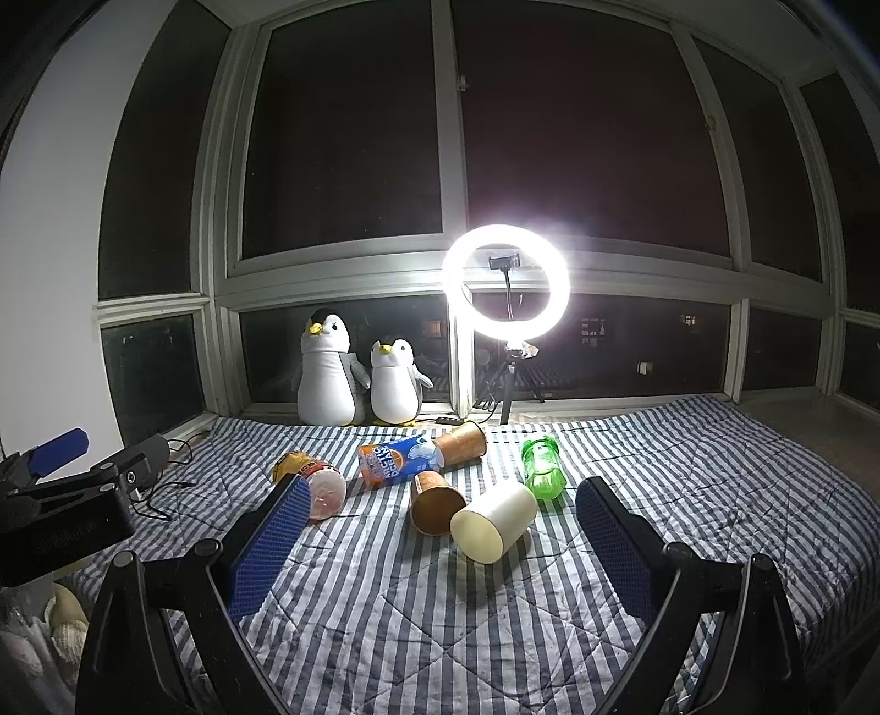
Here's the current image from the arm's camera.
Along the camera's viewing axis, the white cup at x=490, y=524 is 35 cm out.
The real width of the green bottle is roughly 5 cm.
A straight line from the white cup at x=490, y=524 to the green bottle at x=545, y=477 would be 17 cm long.
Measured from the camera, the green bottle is 48 cm away.
